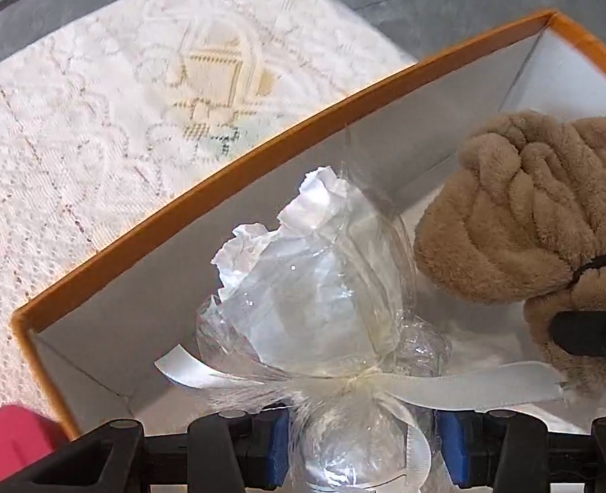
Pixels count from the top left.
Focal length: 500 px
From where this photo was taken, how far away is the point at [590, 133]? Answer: ~18.4 centimetres.
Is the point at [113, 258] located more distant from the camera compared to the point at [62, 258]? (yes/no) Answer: No.
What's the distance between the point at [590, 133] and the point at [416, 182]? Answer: ~10.8 centimetres.
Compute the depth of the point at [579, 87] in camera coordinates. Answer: ~24.1 centimetres.
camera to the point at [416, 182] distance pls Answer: ~27.4 centimetres.
